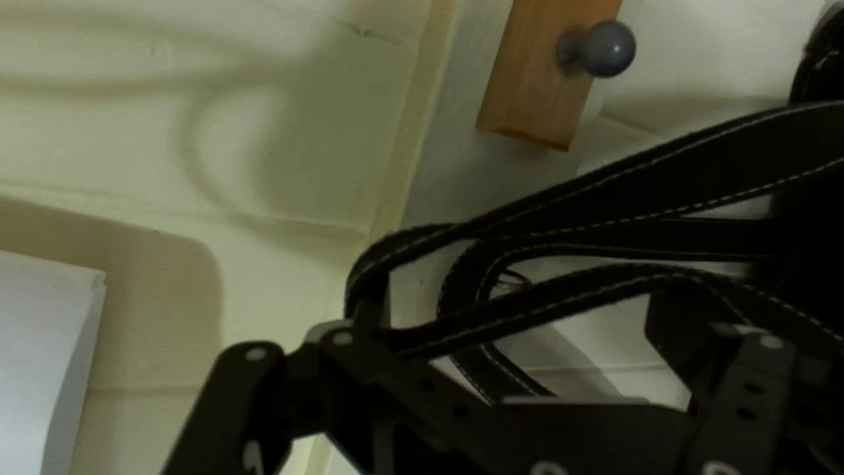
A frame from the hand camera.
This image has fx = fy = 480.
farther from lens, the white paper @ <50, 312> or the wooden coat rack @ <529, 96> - The wooden coat rack
